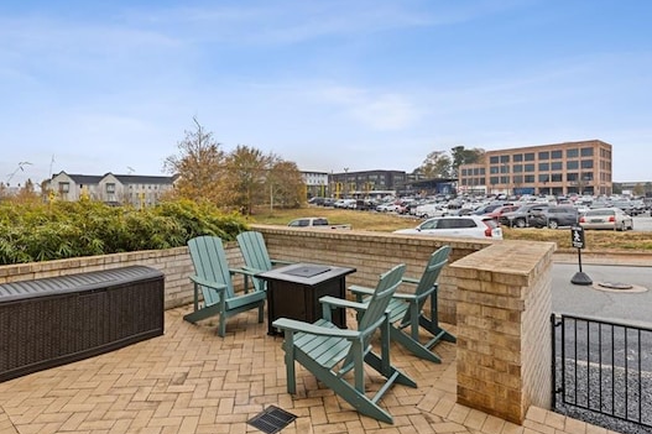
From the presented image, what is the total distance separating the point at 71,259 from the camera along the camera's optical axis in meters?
4.22

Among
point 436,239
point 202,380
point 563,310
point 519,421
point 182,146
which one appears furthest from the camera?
point 182,146

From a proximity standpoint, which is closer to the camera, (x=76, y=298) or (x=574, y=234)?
(x=76, y=298)

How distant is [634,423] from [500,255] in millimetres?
1777

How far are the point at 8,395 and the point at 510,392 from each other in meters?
3.63

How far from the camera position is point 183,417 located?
2.58 meters

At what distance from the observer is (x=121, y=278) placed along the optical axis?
12.7ft

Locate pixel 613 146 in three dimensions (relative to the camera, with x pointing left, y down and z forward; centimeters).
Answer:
(-5887, -1463, 7796)

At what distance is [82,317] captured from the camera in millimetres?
3510

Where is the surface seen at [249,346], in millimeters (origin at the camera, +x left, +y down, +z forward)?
(794, 1325, 3890)

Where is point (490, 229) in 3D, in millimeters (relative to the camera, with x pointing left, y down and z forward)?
(-5040, 360, 11693)

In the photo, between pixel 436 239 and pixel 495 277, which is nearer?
pixel 495 277

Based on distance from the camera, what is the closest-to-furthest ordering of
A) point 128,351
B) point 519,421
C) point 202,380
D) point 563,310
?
point 519,421
point 202,380
point 128,351
point 563,310

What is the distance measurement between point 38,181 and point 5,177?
10.8 meters

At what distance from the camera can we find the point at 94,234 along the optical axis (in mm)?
4767

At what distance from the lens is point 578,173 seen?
7140cm

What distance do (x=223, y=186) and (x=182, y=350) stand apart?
1509 cm

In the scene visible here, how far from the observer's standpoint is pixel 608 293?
7765 mm

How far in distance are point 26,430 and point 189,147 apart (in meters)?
17.8

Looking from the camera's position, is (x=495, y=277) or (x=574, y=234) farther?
(x=574, y=234)

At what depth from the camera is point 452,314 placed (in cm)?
459

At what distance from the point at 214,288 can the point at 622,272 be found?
35.1ft

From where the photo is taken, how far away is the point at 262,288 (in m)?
4.71
